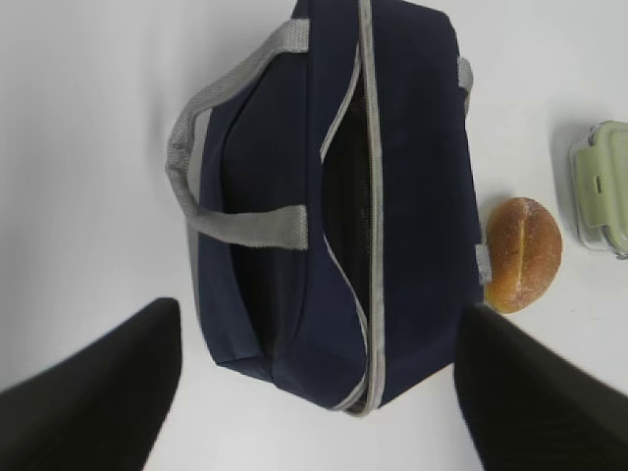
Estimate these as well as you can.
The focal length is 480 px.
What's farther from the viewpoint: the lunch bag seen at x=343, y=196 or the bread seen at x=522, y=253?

the bread

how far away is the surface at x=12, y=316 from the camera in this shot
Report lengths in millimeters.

377 millimeters

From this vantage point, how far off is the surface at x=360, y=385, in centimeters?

27 centimeters

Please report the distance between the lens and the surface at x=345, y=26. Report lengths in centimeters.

26 centimeters

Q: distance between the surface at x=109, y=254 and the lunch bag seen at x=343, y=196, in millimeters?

235 millimeters

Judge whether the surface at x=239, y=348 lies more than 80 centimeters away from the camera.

no

